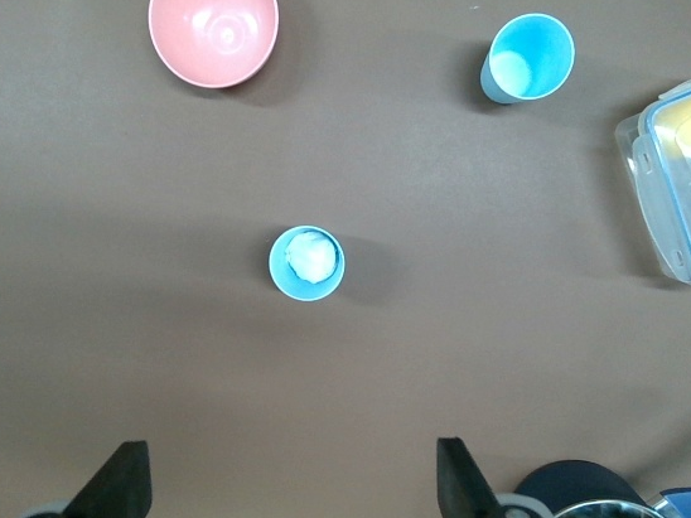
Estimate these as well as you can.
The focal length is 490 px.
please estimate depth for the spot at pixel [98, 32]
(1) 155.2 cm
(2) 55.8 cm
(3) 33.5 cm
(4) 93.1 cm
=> (2)
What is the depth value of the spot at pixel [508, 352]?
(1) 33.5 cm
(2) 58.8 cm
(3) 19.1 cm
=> (2)
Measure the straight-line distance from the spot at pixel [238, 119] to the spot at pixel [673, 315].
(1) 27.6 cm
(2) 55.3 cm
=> (2)
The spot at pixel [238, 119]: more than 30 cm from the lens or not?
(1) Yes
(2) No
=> (1)
